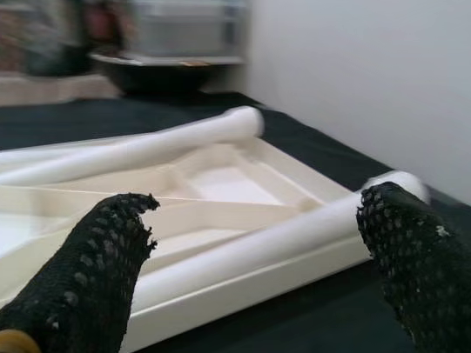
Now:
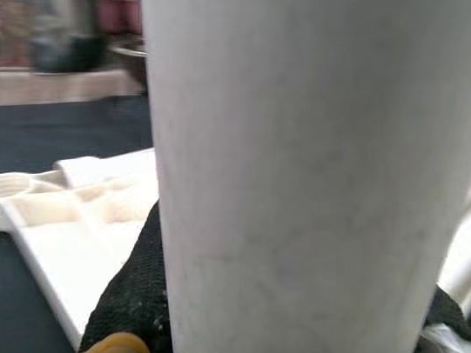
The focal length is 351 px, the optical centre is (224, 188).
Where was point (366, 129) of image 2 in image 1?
out of view
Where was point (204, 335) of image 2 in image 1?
out of view
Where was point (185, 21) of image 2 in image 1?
out of view
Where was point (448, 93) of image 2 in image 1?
out of view
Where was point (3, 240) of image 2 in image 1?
out of view
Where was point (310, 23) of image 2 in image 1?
out of view
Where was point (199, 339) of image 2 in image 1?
out of view
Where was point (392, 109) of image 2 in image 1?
out of view
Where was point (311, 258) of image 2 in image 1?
out of view
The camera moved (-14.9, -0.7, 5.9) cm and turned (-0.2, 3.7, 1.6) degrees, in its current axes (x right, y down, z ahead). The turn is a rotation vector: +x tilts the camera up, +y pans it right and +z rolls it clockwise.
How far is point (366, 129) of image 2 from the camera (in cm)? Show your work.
In image 1: out of view, so can't triangulate
Depth: about 4.3 cm
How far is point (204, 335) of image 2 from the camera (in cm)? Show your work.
In image 1: out of view, so can't triangulate
Depth: about 6.1 cm
